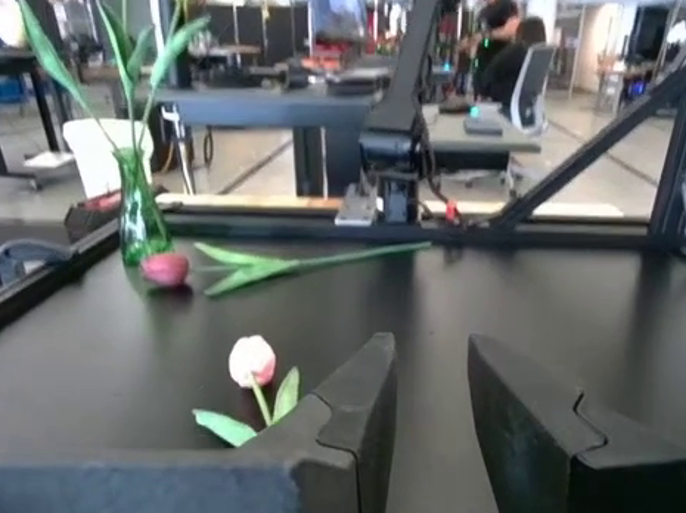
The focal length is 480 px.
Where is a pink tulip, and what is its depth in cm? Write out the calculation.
Pixel: (254, 354)
Endpoints: (229, 361), (275, 361)
Size in the image = 275 − 229 = 46 px
Real size ≈ 3.3 cm
Depth = focal length × real size / size in the image = 480 × 3.3 / 46 = 34.4 cm
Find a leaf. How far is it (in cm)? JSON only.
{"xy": [227, 428], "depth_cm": 31.1}
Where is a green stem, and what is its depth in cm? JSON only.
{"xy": [257, 389], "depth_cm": 33.7}
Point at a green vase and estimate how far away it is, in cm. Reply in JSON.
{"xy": [142, 230], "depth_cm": 55.8}
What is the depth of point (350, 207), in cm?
68.3
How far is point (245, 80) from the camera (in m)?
1.039
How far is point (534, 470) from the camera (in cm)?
6.7
